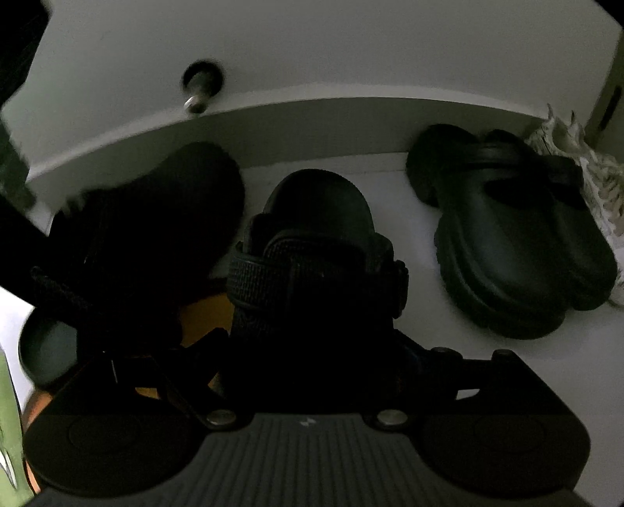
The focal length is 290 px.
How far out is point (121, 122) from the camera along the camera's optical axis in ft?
0.75

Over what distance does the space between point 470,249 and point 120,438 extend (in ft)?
0.76

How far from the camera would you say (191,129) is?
250mm

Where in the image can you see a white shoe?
[588,175]

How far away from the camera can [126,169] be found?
26.3cm

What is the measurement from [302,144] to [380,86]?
108 millimetres

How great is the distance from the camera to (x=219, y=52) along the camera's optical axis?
0.20 meters

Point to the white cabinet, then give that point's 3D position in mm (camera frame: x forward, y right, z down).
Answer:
[351,59], at (233, 36, -205)

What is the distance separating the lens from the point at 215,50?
201 mm

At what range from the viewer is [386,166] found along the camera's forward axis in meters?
0.32

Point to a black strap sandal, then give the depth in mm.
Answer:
(312, 250), 114 mm

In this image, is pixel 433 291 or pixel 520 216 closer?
pixel 520 216

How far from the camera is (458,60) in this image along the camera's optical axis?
236 millimetres

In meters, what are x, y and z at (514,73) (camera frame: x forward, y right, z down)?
(0.243, 0.258, -0.248)

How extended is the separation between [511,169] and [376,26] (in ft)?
0.60

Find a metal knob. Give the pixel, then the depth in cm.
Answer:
(195,101), 20.8 cm

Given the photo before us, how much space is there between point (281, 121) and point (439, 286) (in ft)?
0.72

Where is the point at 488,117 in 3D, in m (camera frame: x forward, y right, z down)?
(0.287, 0.223, -0.190)

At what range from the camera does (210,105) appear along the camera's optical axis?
0.24m

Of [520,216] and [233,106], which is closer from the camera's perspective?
[520,216]

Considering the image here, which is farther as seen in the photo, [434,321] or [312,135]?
[312,135]
